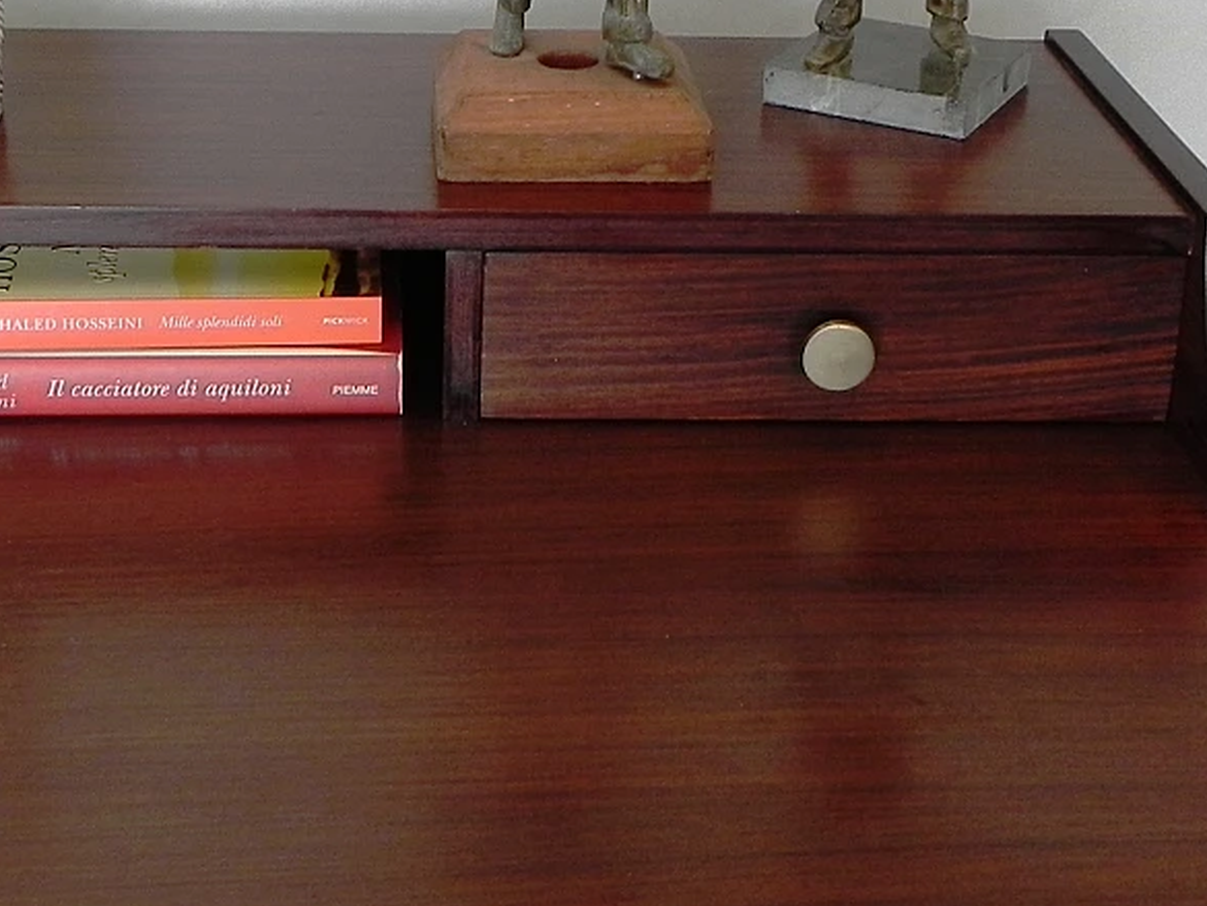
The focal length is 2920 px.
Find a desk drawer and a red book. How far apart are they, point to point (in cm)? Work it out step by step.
Desk drawer: at (789, 294), depth ≈ 127.2 cm
Red book: at (155, 384), depth ≈ 129.0 cm
Gap in the image plane ≈ 28.1 cm
Depth gap = 129.0 − 127.2 = 1.8 cm
Straight-line distance = √(gap in the image plane² + depth gap²) = √(28.1² + 1.8²) = 28.2 cm
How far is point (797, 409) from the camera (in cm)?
128.9
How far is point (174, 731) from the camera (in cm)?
108.6
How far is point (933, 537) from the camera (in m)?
1.209
